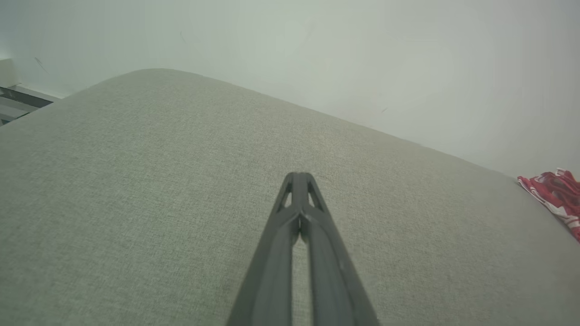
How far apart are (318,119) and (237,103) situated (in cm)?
14.9

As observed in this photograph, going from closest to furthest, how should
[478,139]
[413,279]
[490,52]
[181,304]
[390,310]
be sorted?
[181,304]
[390,310]
[413,279]
[490,52]
[478,139]

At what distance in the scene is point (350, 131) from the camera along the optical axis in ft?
1.332

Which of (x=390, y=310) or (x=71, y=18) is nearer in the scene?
(x=390, y=310)

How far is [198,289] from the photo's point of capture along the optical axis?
0.154 meters

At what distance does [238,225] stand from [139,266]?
0.256 feet

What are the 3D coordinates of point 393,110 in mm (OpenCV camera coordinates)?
(302, -178, 637)

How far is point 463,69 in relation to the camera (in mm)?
563

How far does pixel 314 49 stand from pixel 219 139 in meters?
0.423

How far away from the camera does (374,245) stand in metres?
0.218

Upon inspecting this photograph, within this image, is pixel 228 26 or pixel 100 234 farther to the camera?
pixel 228 26

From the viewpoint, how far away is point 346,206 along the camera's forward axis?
0.244m

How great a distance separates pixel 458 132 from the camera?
66.1 centimetres

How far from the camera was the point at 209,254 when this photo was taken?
17.3 cm

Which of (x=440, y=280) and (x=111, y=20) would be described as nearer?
(x=440, y=280)

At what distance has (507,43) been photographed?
1.707 feet

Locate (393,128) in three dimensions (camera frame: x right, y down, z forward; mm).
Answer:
(314, -132, 667)

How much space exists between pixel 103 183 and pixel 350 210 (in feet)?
0.793

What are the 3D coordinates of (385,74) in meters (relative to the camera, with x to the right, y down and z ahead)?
(0.254, -0.261, 0.584)

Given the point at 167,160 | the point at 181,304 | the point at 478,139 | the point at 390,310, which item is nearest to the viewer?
the point at 181,304

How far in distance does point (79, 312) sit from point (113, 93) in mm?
302

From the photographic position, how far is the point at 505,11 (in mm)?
484

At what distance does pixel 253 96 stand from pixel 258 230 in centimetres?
29.6
